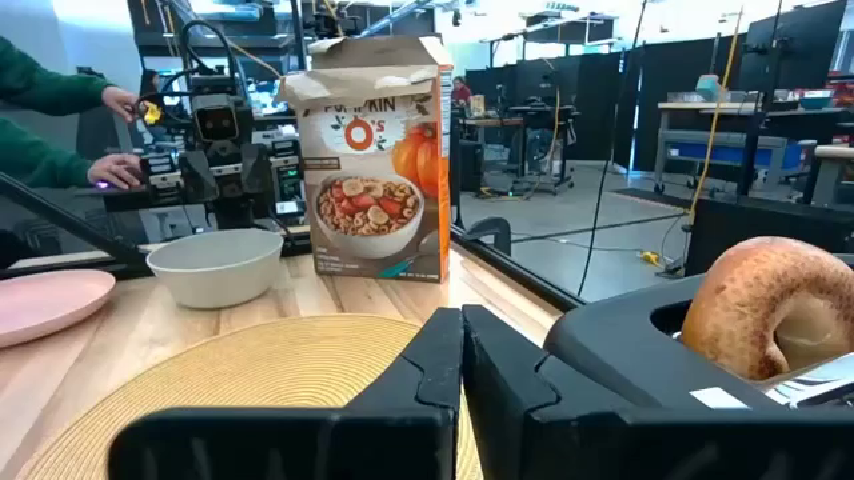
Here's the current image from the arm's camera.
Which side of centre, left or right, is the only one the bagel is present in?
right

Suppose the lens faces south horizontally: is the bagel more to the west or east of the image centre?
west

